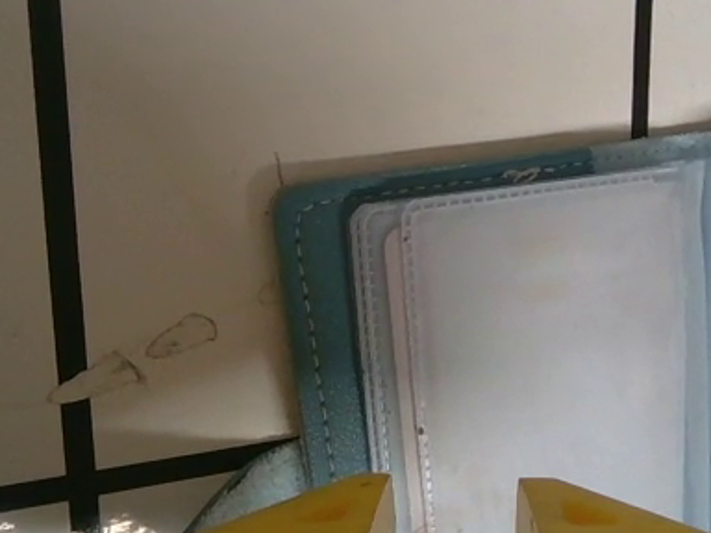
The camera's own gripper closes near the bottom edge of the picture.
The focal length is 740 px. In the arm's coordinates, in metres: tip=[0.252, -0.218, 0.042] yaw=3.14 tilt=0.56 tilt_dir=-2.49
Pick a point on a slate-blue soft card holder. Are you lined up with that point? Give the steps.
Slate-blue soft card holder: pixel (313, 213)
Where the gripper would land: (375, 433)
Gap right in the image ~ -0.008 m
Gap up in the image ~ 0.036 m
Image right, in the arm's axes = (cos(yaw), sin(yaw)) = (cos(3.14), sin(3.14)) = (-1.000, 0.002)
Image up, in the arm's axes = (-sin(yaw), cos(yaw)) = (-0.002, -1.000)
Move = gap right * image right + gap up * image up = -0.008 * (-1.000, 0.002) + 0.036 * (-0.002, -1.000) = (0.008, -0.036) m
New position = tip + move = (0.252, -0.218) + (0.008, -0.036) = (0.260, -0.254) m
Length of the move = sqrt(0.008**2 + (-0.036)**2) = 0.037 m
Lined up (within 0.02 m)? 0.037 >= 0.02, so no
